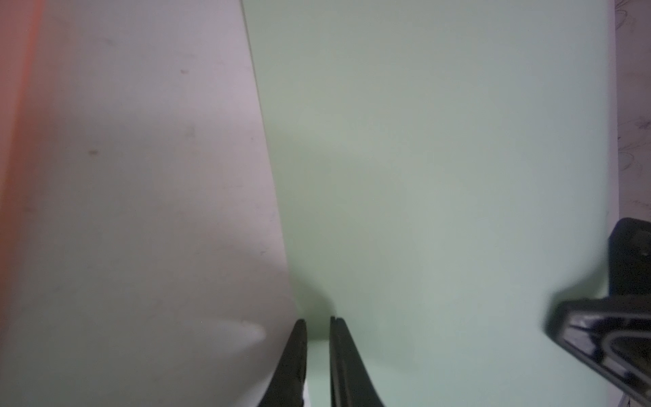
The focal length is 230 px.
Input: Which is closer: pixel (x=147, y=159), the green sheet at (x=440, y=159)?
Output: pixel (x=147, y=159)
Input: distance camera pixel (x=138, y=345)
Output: about 2.8 inches
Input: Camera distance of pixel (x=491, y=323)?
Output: about 4.6 inches
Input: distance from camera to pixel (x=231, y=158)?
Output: about 3.2 inches
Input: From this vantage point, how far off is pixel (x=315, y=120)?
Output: about 3.6 inches
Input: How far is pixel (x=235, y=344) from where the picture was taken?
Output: about 3.3 inches
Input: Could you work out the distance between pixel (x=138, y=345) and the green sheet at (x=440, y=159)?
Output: about 5.2 inches
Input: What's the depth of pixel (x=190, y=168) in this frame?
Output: about 3.0 inches
